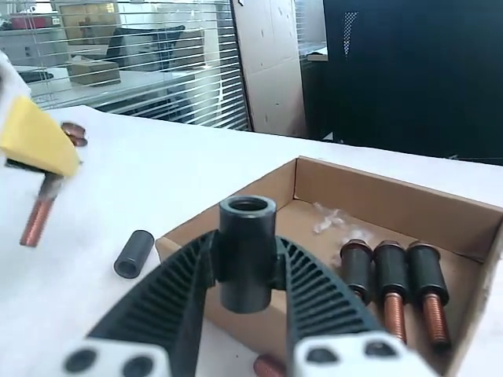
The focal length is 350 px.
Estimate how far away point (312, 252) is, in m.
0.26
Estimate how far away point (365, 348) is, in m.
0.07
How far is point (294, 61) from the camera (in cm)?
169.6
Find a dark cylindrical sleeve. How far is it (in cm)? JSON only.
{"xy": [247, 223], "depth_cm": 10.8}
